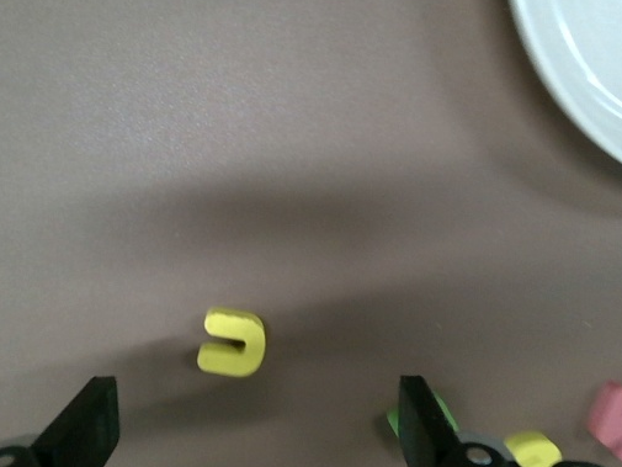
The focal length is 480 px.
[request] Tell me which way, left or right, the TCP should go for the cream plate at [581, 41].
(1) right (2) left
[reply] 1
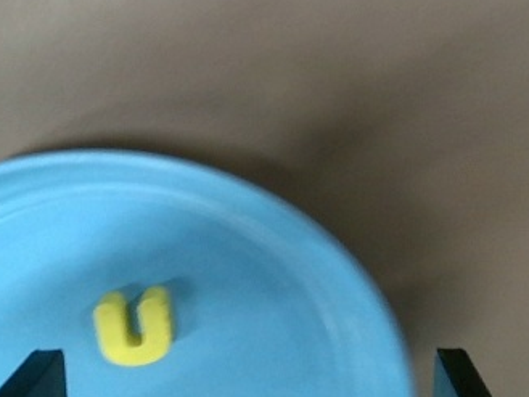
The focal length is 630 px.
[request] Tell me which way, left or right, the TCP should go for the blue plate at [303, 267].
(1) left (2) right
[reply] 2
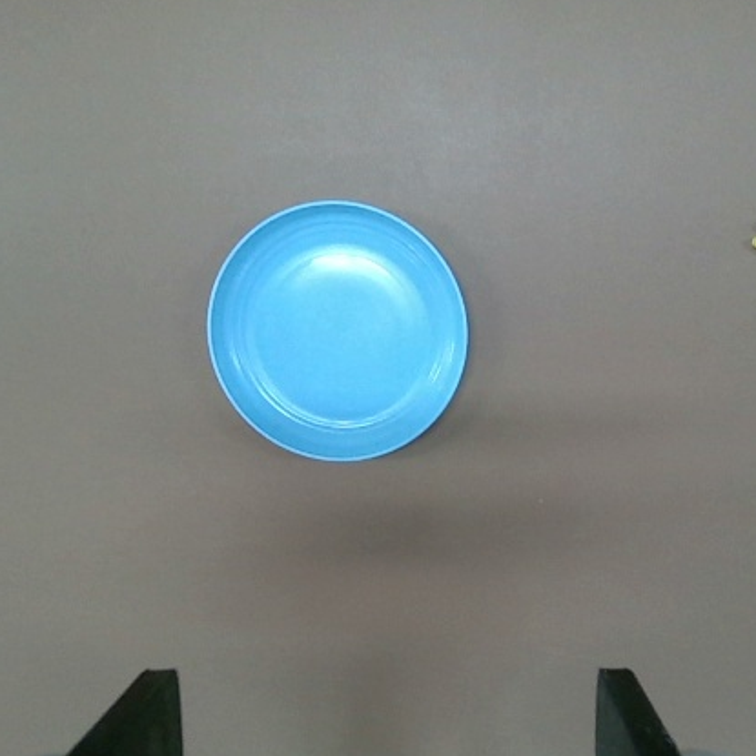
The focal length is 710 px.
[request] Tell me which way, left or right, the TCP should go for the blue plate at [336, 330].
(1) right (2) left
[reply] 2
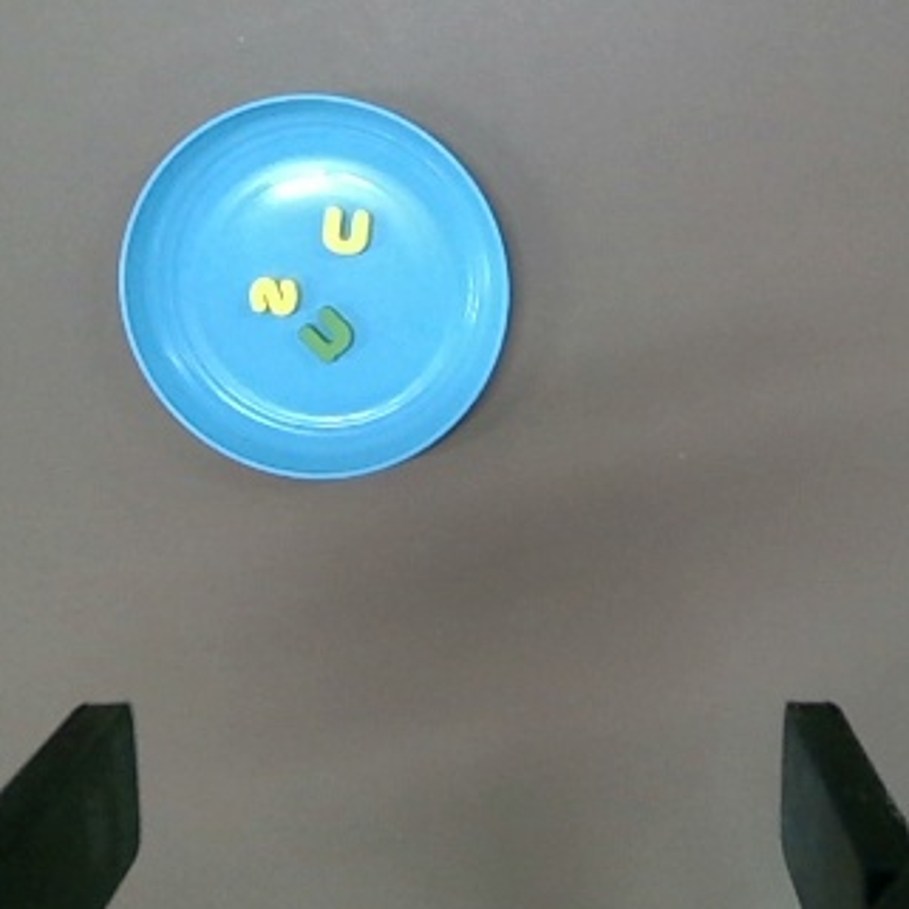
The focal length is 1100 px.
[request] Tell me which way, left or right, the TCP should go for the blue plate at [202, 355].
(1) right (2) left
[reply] 2
